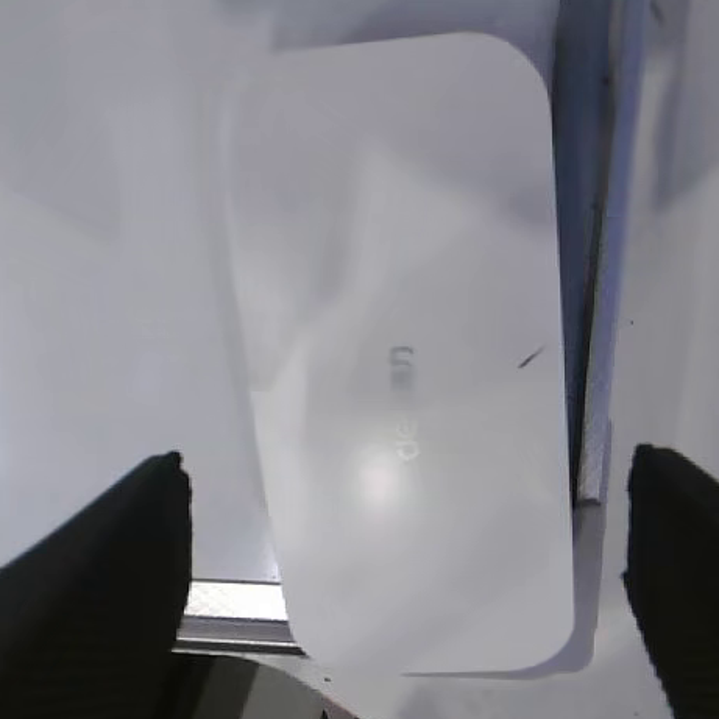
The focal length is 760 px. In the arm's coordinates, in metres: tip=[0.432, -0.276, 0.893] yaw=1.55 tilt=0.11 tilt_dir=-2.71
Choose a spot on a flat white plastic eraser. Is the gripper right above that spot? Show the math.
Flat white plastic eraser: at (401, 351)
Spot straight below the gripper: (410, 404)
Gap right in the image ≈ -0.001 m
Gap up in the image ≈ 0.010 m
Image right, in the arm's axes = (cos(yaw), sin(yaw)) = (cos(1.55), sin(1.55)) = (0.021, 1.000)
Image up, in the arm's axes = (-sin(yaw), cos(yaw)) = (-1.000, 0.021)
Move = gap right · image right + gap up · image up = -0.001 · (0.021, 1.000) + 0.010 · (-1.000, 0.021) = (-0.010, -0.001) m
Goal = tip + move = (0.432, -0.276) + (-0.010, -0.001) = (0.422, -0.277) m
Length of the move = √((-0.010)² + (-0.001)²) = 0.010 m
Lined up (within 0.02 m)? 0.010 < 0.02, so yes
